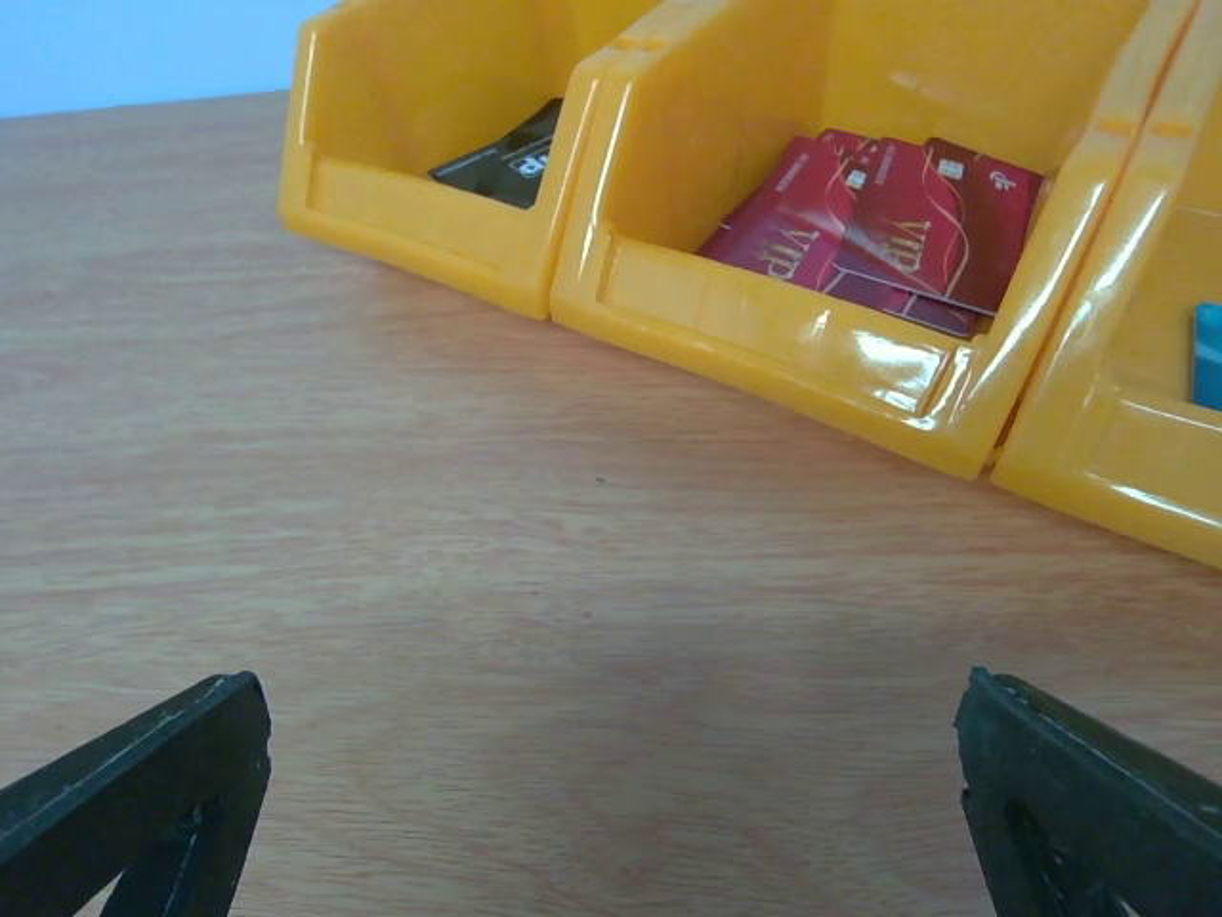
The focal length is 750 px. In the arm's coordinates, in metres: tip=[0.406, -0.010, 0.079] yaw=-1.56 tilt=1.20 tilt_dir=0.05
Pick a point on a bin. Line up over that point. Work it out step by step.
Bin: at (1041, 85)
Where the gripper would land: (642, 864)
Offset right in the image ≈ 0.142 m
Offset up in the image ≈ 0.219 m
Image right, in the arm's axes = (cos(yaw), sin(yaw)) = (cos(-1.56), sin(-1.56)) = (0.011, -1.000)
Image up, in the arm's axes = (-sin(yaw), cos(yaw)) = (1.000, 0.011)
Move = offset right × image right + offset up × image up = 0.142 × (0.011, -1.000) + 0.219 × (1.000, 0.011) = (0.221, -0.140) m
Target = tip + move = (0.406, -0.010) + (0.221, -0.140) = (0.627, -0.150) m
Distance to move = √(0.221² + (-0.140)²) = 0.262 m
Lined up before moving (within 0.02 m)? 0.262 ≥ 0.02, so no
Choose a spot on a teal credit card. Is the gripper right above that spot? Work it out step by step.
Teal credit card: at (1207, 342)
Where the gripper would land: (642, 864)
Offset right in the image ≈ 0.161 m
Offset up in the image ≈ 0.124 m
Image right, in the arm's axes = (cos(yaw), sin(yaw)) = (cos(-1.56), sin(-1.56)) = (0.011, -1.000)
Image up, in the arm's axes = (-sin(yaw), cos(yaw)) = (1.000, 0.011)
Move = offset right × image right + offset up × image up = 0.161 × (0.011, -1.000) + 0.124 × (1.000, 0.011) = (0.126, -0.160) m
Target = tip + move = (0.406, -0.010) + (0.126, -0.160) = (0.532, -0.170) m
Distance to move = √(0.126² + (-0.160)²) = 0.204 m
Lined up (within 0.02 m)? 0.204 ≥ 0.02, so no
